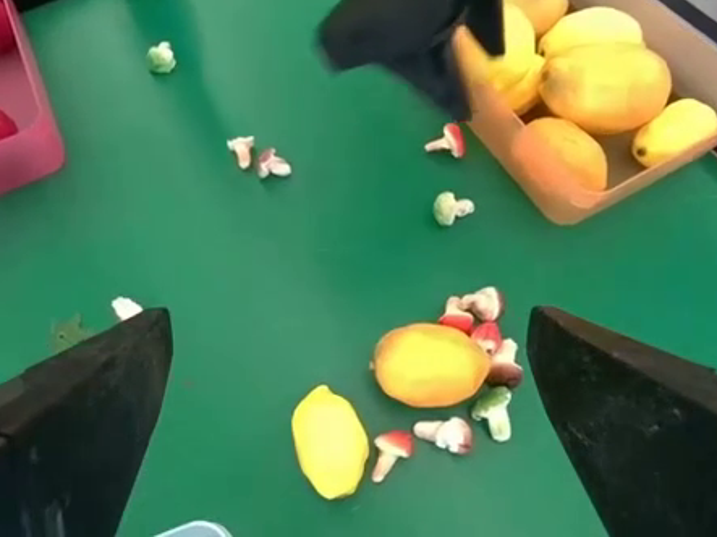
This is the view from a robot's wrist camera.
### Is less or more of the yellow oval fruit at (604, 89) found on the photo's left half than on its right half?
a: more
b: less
b

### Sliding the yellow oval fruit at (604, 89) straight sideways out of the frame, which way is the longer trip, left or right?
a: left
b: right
a

